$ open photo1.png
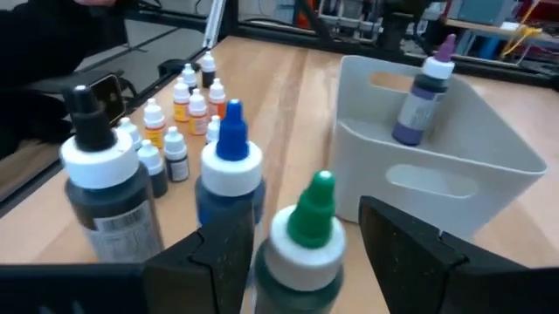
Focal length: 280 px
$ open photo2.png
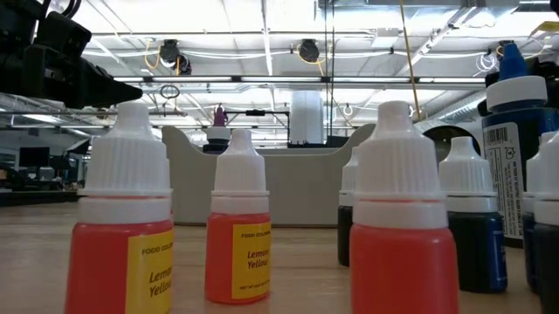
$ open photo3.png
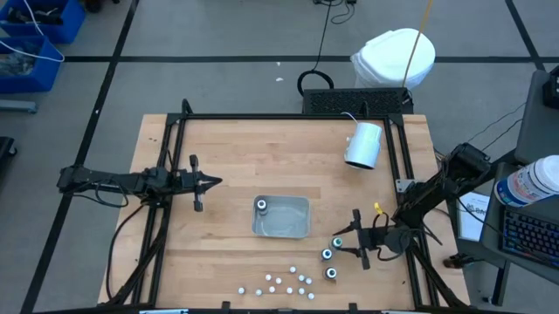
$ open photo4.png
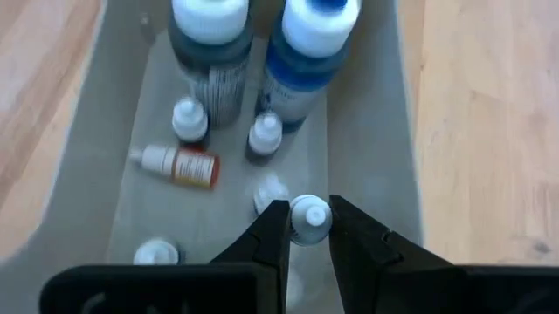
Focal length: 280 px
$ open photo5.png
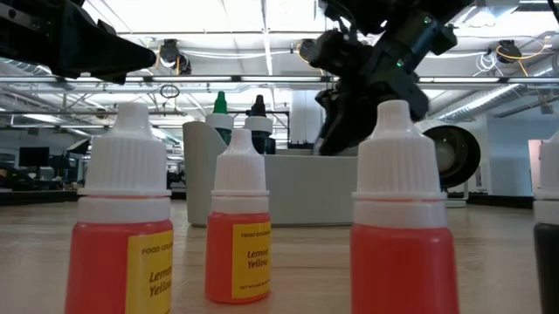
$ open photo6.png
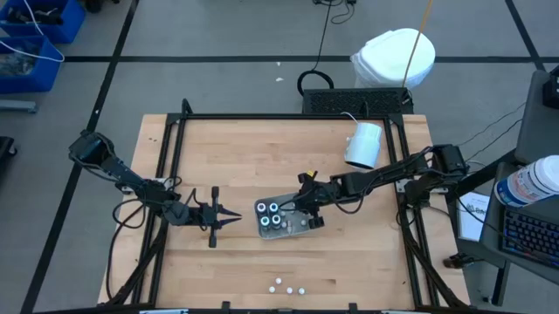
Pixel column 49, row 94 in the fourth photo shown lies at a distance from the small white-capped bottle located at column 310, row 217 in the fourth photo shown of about 6.9 inches.
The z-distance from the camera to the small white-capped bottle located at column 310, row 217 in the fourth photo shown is 3.6 inches.
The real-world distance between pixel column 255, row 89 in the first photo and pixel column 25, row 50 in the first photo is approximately 19.8 inches.
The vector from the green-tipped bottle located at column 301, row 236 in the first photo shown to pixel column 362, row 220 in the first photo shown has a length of 1.1 inches.
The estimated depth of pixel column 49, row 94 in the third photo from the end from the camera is 6.6 inches.
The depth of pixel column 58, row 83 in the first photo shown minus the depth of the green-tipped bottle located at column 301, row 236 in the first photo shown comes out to 20.5 inches.
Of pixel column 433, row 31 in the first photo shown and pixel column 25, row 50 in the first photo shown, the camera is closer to pixel column 25, row 50 in the first photo shown.
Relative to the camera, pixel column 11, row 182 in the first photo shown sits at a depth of 17.9 inches.
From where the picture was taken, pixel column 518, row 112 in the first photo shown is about 18.8 inches away.
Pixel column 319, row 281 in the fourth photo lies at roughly 6.5 inches from the camera.
